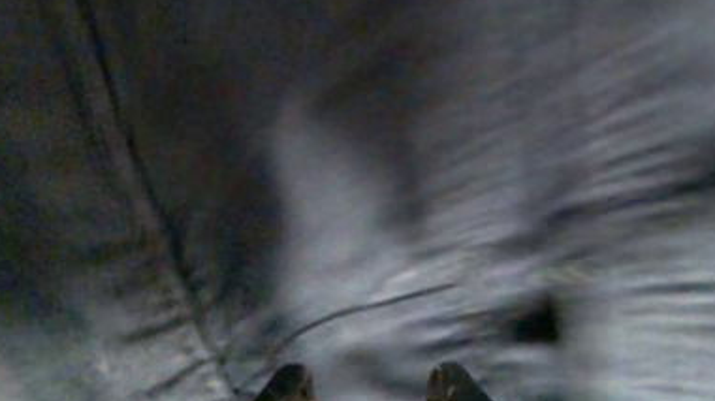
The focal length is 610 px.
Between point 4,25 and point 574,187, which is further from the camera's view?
point 574,187

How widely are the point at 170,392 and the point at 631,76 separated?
0.403 feet

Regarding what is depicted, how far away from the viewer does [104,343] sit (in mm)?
134

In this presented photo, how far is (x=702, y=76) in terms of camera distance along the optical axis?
121 mm

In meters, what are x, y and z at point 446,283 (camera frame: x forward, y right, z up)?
(0.141, 0.020, -0.019)

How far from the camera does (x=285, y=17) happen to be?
10.5 centimetres

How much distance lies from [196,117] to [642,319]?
118 millimetres

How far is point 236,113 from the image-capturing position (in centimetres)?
11.3

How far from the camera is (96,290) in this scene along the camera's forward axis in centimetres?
12.7

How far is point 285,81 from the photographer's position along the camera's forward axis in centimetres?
11.1

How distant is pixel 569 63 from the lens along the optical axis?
11.6cm

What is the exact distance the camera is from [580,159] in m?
0.128

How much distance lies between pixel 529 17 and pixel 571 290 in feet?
0.224

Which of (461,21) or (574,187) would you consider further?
(574,187)

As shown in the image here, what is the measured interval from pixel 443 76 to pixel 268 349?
74 millimetres

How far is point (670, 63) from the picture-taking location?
0.119m

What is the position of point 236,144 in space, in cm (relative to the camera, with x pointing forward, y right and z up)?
(11.5, -2.3, 1.1)

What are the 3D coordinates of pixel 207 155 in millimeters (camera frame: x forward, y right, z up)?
(116, -28, 9)

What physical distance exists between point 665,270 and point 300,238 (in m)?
0.089

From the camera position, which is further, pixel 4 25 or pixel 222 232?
pixel 222 232

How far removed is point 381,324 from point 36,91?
0.087 metres
